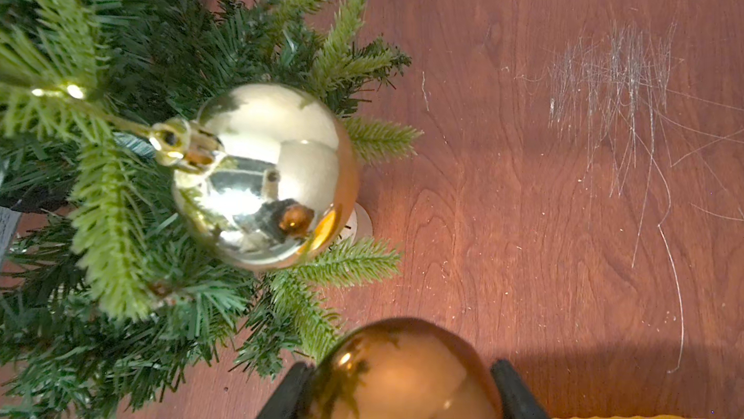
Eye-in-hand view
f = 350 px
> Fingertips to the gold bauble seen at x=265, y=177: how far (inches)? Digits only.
2.6
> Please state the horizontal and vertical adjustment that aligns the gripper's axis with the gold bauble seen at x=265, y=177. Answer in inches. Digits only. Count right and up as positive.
-1.5, 1.8
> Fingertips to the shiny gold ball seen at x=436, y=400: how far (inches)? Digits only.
1.3
